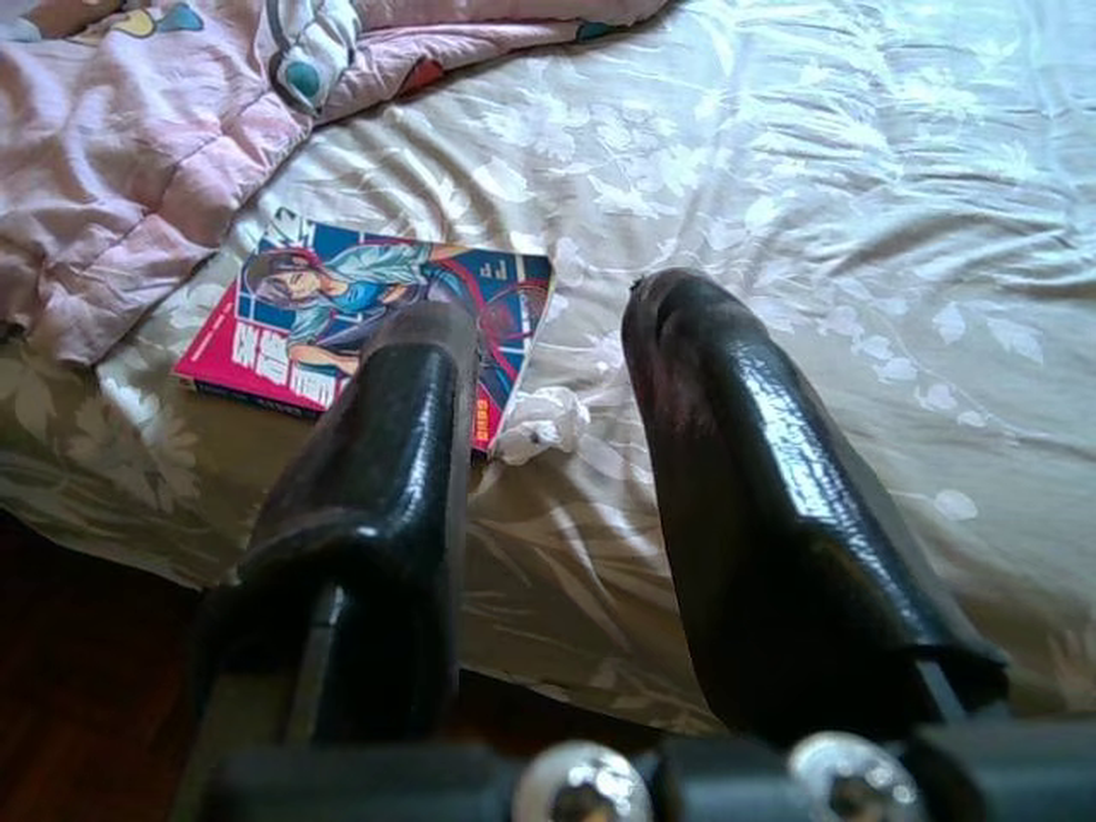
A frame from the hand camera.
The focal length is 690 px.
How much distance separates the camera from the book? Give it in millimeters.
Around 464 millimetres
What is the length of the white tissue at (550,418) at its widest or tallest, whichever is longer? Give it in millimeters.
Around 54 millimetres
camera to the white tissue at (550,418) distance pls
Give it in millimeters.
Around 412 millimetres
